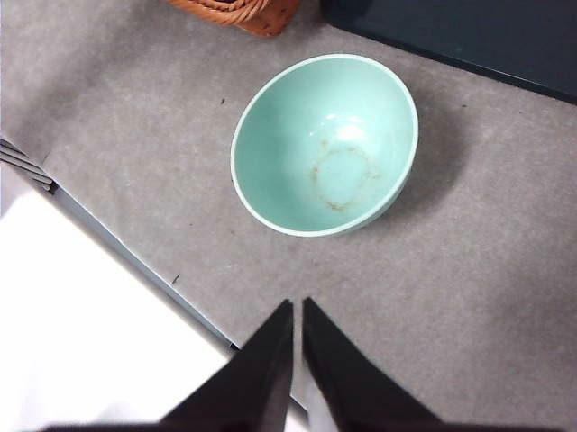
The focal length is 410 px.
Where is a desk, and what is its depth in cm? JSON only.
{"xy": [468, 297], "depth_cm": 24.4}
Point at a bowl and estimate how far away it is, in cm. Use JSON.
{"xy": [326, 144], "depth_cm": 30.3}
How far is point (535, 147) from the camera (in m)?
0.25
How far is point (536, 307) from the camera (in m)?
0.23
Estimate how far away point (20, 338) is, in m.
0.37
